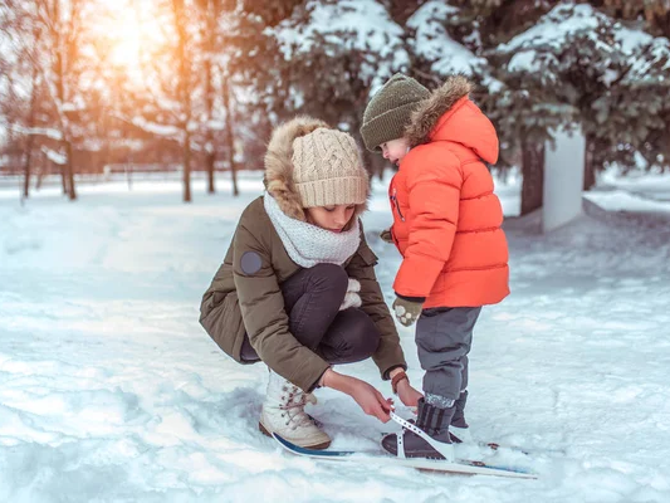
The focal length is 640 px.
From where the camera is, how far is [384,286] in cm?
582

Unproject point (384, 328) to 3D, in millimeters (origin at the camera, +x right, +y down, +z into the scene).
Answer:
(197, 311, 2568)

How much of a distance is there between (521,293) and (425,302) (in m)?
3.34

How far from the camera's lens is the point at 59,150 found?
28.8 m

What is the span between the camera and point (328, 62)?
20.6ft

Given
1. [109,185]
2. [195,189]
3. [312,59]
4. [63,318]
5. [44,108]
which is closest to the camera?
[63,318]

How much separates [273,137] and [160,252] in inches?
207

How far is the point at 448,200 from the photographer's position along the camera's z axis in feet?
7.18

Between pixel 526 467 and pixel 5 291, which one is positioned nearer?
pixel 526 467

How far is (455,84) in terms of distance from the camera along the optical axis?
2412 millimetres

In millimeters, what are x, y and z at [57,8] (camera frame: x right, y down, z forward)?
(-7183, -6289, 16421)

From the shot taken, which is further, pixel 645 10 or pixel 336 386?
pixel 645 10

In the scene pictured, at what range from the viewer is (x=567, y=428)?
257 centimetres

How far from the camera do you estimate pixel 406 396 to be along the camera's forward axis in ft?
7.70

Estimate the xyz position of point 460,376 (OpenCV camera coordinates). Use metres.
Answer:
(0.46, 0.46, 2.33)

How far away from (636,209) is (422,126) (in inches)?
449

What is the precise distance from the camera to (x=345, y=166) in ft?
7.52

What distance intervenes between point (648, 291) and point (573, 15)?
8.64ft

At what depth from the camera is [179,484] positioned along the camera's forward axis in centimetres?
204

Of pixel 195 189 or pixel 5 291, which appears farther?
pixel 195 189

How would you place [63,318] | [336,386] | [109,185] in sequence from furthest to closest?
[109,185]
[63,318]
[336,386]

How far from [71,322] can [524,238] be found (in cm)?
629

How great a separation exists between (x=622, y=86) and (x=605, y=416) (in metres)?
4.36
